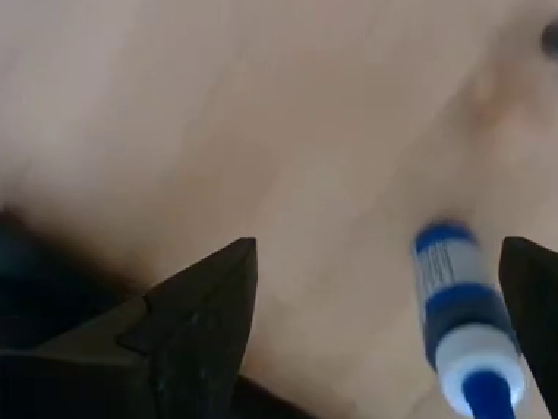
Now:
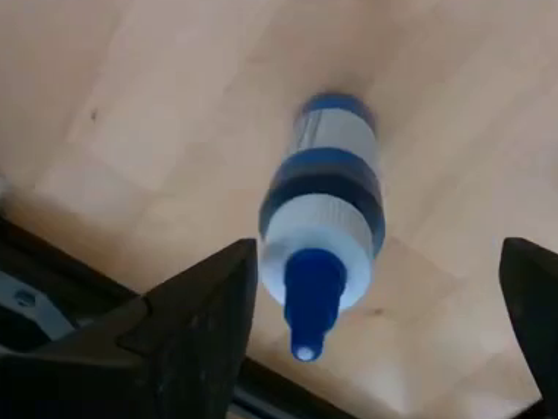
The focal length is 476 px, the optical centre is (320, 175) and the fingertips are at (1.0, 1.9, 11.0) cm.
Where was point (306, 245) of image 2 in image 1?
[470, 369]
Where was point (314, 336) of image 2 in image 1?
out of view
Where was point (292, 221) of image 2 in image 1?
[453, 352]
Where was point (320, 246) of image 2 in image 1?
[480, 368]
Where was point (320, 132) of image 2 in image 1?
[453, 266]
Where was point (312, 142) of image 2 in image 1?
[451, 277]
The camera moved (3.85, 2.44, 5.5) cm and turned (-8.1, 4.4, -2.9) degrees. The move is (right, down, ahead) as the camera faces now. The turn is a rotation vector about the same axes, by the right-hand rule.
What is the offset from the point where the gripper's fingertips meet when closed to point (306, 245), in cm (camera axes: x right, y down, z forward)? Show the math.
In image 1: (470, 369)
Lens distortion: small
With the camera's turn undone = (470, 369) rotated by (8.1, -4.4, 2.9) degrees = (417, 297)
Disparity in x = 417 - 306 = 111 px
Pixels from centre = 417 - 320 = 97 px
Depth = (focal length * move right - pixels from centre * move ahead) / disparity = (476 * 3.85 - 97 * 5.5) / 111 = (1832.6 - 533.5) / 111 = 1299.1 / 111 = 11.7 cm
Right of the camera = (x - centre x) * depth / focal length = (306 - 320) * 11.7 / 476 = -0.3 cm
Down from the camera = (y - centre y) * depth / focal length = (245 - 175) * 11.7 / 476 = 1.7 cm
From the fingertips = (right, down, depth) - fingertips = (-0.3, 1.7, 11.7) - (1.0, 1.9, 11.0) = (-1.3, -0.2, 0.7) cm
Between the fingers? maybe
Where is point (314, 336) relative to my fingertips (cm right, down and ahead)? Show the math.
In image 1: out of view, so can't triangulate
Estimated depth ~ 9.2 cm
Right of the camera = (x - centre x) * depth / focal length = (314 - 320) * 9.2 / 476 = -0.1 cm
Down from the camera = (y - centre y) * depth / focal length = (336 - 175) * 9.2 / 476 = 3.1 cm
From the fingertips = (right, down, depth) - fingertips = (-0.1, 3.1, 9.2) - (1.0, 1.9, 11.0) = (-1.1, 1.2, -1.8) cm
Between the fingers? yes
